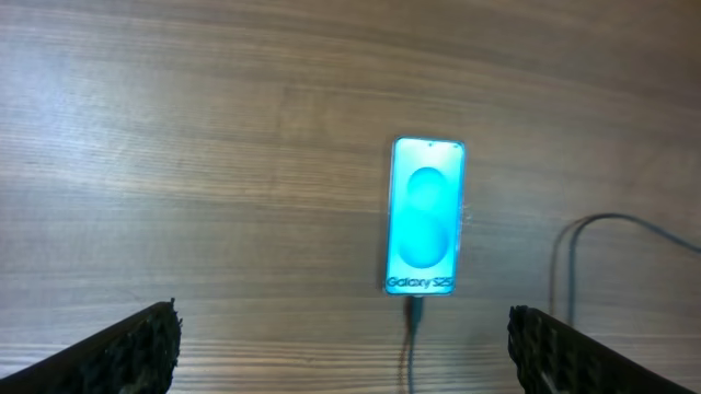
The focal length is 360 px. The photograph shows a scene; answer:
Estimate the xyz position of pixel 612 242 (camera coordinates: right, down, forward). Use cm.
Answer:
(29.0, 4.9, 38.9)

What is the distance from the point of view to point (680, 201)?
408mm

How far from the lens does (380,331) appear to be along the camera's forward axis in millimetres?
334

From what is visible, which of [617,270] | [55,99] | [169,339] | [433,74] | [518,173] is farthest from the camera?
[617,270]

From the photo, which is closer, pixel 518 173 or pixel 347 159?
pixel 347 159

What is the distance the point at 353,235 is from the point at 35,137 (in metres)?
0.26

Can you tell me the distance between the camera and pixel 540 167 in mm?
364

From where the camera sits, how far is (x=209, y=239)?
0.30 metres

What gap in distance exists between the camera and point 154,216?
0.937 feet

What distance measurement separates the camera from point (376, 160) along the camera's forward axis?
12.78 inches

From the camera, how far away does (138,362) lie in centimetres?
8.0

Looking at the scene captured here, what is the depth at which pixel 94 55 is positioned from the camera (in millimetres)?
271

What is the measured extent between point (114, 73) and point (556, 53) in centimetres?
41.0

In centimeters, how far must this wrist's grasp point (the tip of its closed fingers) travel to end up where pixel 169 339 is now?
4.7

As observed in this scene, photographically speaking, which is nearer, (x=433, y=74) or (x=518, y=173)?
(x=433, y=74)

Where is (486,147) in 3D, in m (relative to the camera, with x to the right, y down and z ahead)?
(0.134, -0.050, 0.349)

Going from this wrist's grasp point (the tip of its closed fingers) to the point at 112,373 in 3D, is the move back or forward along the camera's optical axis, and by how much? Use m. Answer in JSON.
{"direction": "back", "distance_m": 0.024}

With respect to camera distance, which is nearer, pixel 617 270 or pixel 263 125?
pixel 263 125

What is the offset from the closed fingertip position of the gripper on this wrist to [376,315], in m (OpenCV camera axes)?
(0.024, 0.076, 0.236)

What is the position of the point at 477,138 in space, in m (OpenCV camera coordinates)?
(0.123, -0.059, 0.346)

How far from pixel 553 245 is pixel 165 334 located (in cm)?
38.4

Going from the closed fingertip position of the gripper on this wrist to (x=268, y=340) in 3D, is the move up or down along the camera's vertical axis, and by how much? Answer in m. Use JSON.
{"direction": "down", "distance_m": 0.092}

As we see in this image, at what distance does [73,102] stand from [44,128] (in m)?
0.03

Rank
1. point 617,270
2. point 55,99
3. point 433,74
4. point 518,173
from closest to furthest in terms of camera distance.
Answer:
1. point 55,99
2. point 433,74
3. point 518,173
4. point 617,270

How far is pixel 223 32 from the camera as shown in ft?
0.95

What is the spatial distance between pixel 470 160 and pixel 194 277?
0.894 feet

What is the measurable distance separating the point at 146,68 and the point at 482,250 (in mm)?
340
